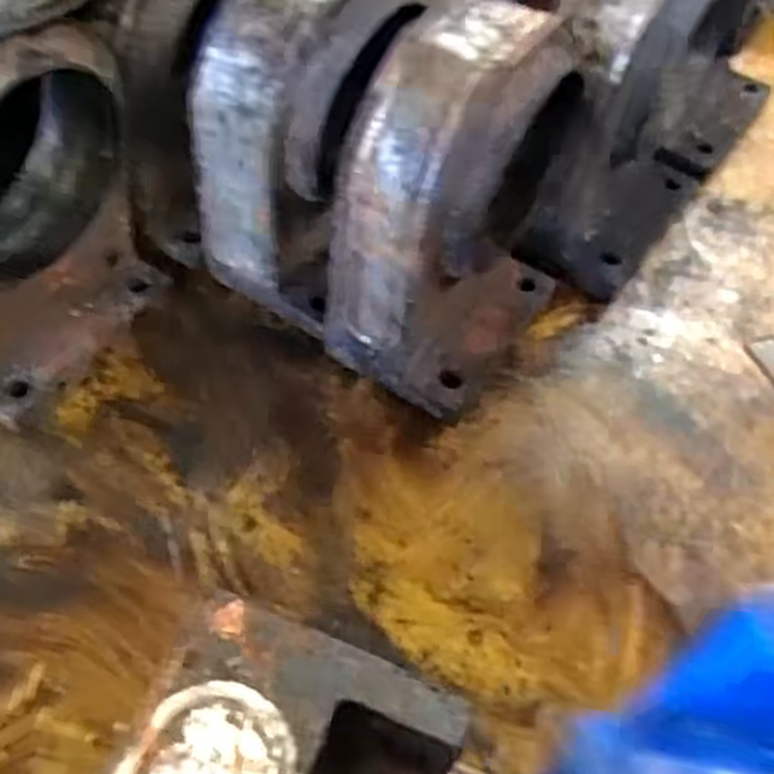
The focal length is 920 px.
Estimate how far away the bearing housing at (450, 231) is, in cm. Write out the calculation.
Edges: (485, 0), (432, 414)
Physical size ≈ 34.1 cm
Size in the image = √((485 - 432)² + (414 - 0)²) = 417 px
Distance = focal length × physical size / size in the image = 920 × 34.1 / 417 = 75.2 cm
